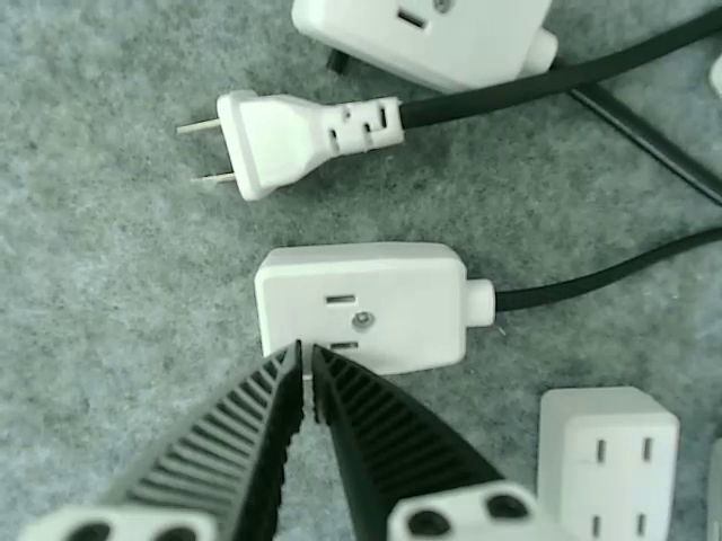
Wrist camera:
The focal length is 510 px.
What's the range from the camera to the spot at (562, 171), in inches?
5.2 inches
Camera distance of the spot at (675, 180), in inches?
5.3 inches
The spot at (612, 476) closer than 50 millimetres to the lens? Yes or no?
no
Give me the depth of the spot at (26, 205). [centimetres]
13.0 centimetres
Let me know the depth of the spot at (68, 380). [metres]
0.142 metres
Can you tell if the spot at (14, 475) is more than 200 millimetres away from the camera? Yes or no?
no
